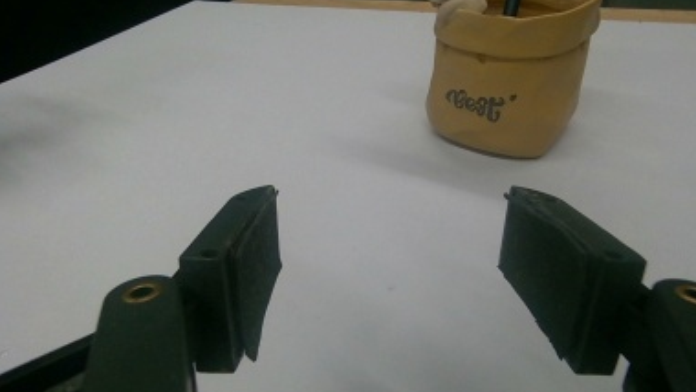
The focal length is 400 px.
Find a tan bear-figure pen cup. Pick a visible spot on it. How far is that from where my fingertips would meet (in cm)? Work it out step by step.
Where the fingertips would meet: pixel (387, 230), depth ≈ 11.2 cm
Tan bear-figure pen cup: pixel (510, 66), depth ≈ 18.5 cm
Forward = object depth − fingertip depth = 18.5 − 11.2 = 7.3 cm
Right of the fingertips ≈ 6.3 cm
Down from the fingertips ≈ -7.1 cm
Straight-line distance = √(forward² + right² + down²) = √(7.3² + 6.3² + (-7.1)²) = 12.0 cm
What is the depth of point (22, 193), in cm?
27.0
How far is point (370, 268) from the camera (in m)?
0.177
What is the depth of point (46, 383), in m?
0.063
